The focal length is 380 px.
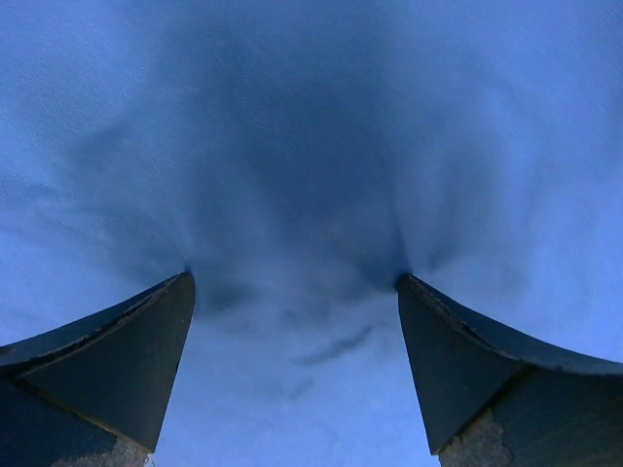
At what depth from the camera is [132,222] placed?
0.143 meters

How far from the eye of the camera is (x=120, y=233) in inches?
5.76

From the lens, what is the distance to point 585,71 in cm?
11.3

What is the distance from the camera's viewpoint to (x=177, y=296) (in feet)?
0.429

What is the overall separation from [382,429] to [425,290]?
0.393 ft

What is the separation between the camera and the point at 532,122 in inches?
4.74

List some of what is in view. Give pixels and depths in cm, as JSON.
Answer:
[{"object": "cloth", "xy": [311, 146], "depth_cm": 12.7}]

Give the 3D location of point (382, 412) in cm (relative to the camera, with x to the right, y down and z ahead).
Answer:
(3.8, 9.0, 19.7)

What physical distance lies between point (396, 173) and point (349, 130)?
22mm

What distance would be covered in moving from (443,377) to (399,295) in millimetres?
53

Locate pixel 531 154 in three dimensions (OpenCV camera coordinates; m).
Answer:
(0.073, -0.028, 0.126)

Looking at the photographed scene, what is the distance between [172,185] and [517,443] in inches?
4.81

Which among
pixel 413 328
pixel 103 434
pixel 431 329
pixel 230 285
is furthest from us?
pixel 230 285

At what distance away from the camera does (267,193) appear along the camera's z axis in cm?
13.6

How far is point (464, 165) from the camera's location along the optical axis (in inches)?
5.08

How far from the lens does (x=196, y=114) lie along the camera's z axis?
12.3 centimetres

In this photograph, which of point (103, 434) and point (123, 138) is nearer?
point (103, 434)

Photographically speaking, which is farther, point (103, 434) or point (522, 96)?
point (522, 96)
